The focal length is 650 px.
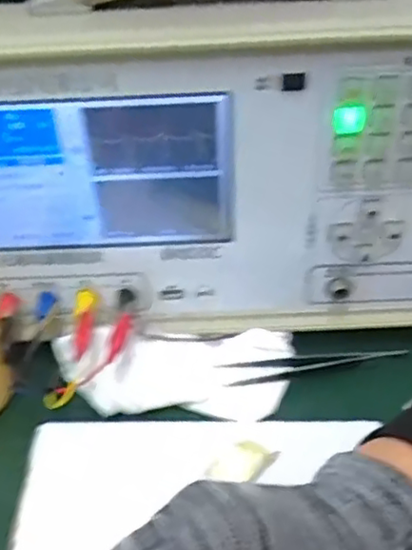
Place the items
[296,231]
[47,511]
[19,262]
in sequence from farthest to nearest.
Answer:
[296,231] → [19,262] → [47,511]

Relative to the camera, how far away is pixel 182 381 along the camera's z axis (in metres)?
0.40

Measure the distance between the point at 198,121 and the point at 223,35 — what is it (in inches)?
1.78

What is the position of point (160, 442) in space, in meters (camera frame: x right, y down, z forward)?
(-0.025, 0.092, 0.351)

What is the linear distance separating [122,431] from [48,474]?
1.82 inches

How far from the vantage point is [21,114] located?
34.6 centimetres

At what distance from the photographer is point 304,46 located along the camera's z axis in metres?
0.32

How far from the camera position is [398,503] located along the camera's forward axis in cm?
26.8

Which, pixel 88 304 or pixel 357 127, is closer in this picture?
pixel 357 127

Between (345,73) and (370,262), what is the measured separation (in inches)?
4.66

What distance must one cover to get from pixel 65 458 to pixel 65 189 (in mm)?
149

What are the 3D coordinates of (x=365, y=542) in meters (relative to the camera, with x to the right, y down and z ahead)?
(0.064, 0.107, 0.253)

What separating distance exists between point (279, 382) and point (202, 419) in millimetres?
56

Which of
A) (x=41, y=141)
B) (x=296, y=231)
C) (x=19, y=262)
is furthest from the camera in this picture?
(x=296, y=231)

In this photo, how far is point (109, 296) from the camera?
0.41 m

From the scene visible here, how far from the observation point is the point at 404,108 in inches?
13.49

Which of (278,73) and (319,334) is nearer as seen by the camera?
(278,73)

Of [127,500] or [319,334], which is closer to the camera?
[127,500]

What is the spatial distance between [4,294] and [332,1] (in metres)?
0.26

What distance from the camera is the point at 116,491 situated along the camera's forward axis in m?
0.33

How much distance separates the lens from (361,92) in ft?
1.10

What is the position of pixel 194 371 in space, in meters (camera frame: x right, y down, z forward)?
(-0.007, 0.060, 0.401)

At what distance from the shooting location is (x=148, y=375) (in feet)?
1.30
